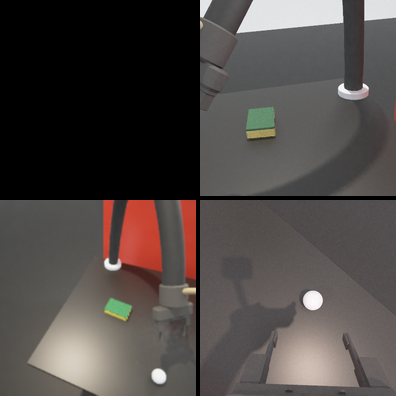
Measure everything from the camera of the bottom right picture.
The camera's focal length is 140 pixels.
How far must you still advance to be level with the ball near (312, 300) (metres)? Answer in a sentence.
Answer:
Along the gripper's pointing direction, the ball near (312, 300) lies ahead of the fingertips by 0.130 meters.
teleop check: sideways distance from claw to the ball near (312, 300) (metres)? Answer in a sentence.
Answer:
The left/right displacement of the ball near (312, 300) relative to the tool tip is 0.013 meters to the right.
